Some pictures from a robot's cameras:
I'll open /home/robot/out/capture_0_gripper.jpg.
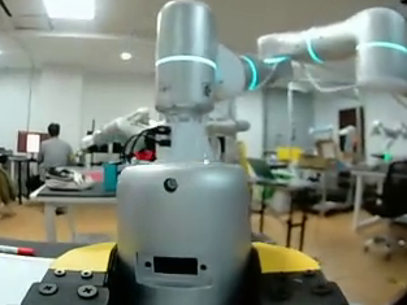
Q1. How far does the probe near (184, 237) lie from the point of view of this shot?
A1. 8 cm

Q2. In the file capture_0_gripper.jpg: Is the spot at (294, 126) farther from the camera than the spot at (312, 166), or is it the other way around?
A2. the spot at (294, 126)

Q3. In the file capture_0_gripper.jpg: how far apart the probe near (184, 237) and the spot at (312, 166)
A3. 431 cm

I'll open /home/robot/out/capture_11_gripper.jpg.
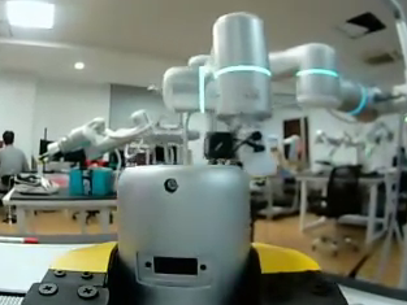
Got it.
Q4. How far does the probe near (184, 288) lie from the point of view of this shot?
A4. 8 cm

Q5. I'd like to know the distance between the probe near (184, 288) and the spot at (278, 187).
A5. 503 cm

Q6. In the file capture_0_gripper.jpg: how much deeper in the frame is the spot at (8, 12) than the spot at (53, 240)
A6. 117 cm

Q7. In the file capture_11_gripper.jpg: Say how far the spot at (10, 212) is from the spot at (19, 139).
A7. 136 cm

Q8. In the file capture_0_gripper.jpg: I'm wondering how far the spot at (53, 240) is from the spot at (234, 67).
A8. 132 cm

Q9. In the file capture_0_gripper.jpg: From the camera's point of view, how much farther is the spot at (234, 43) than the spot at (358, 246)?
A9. 152 cm

